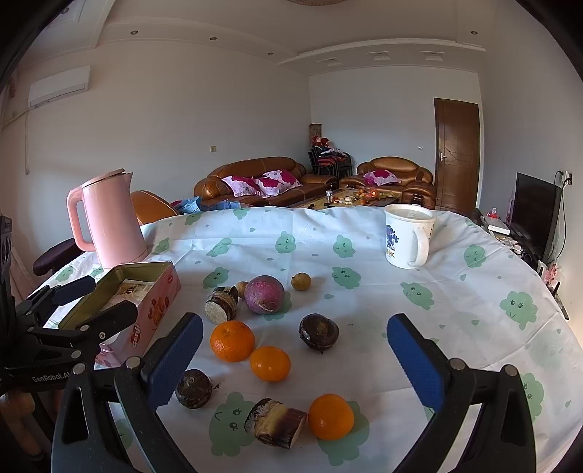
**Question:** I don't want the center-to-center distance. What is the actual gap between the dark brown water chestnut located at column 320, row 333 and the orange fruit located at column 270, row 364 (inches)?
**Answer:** 1.2 inches

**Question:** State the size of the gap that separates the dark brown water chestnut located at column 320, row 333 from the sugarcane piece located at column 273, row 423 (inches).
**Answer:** 3.2 inches

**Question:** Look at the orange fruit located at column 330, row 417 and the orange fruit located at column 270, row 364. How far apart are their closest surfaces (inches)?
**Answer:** 1.7 inches

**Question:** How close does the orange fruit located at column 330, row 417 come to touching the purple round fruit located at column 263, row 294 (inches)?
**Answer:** 5.3 inches

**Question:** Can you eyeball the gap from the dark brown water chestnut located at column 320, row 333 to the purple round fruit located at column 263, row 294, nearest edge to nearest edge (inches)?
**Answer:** 1.8 inches

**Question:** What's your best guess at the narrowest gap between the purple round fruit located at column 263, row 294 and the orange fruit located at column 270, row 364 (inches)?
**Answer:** 2.6 inches

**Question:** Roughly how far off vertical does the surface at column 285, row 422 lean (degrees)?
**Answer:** 83°

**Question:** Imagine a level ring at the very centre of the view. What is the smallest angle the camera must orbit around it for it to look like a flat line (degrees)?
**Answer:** 23°

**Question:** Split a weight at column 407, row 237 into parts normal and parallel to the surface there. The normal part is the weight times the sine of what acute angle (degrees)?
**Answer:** 4°

